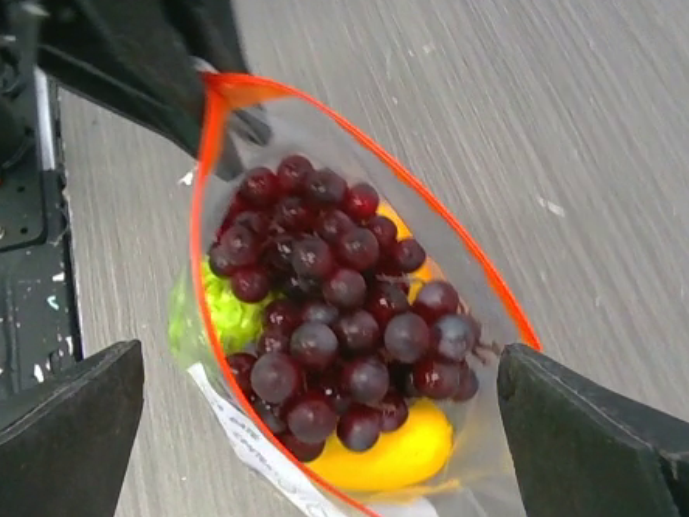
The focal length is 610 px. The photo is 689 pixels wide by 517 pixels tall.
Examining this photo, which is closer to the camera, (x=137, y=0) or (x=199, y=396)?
(x=137, y=0)

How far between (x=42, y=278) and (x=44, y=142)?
13.0cm

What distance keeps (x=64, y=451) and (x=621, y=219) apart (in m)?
0.464

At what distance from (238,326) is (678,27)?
50.6cm

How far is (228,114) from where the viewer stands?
0.212 m

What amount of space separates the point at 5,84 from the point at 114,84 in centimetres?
39.4

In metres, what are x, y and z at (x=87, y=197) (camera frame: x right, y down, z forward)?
(-0.212, -0.050, 0.499)

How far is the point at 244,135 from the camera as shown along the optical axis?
0.227m

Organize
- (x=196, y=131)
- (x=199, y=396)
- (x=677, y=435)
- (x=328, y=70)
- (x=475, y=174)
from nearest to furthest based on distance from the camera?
(x=677, y=435), (x=196, y=131), (x=199, y=396), (x=475, y=174), (x=328, y=70)

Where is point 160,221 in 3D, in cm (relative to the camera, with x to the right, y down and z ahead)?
(-14.8, -3.0, 48.7)

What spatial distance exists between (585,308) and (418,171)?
0.167 m

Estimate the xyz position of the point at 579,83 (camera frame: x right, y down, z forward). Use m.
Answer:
(0.203, -0.151, 0.537)

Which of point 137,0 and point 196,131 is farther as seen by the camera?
point 196,131

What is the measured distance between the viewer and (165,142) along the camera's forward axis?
52.0 cm

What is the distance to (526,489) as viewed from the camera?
0.127 m

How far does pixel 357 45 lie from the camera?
560 mm

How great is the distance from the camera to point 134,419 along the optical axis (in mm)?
140

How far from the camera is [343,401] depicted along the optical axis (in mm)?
267

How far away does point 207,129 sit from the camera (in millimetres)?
204

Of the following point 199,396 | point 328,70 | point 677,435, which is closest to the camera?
point 677,435

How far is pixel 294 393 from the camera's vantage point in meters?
0.250

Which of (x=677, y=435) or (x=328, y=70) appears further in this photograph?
(x=328, y=70)

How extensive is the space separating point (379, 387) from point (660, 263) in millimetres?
304
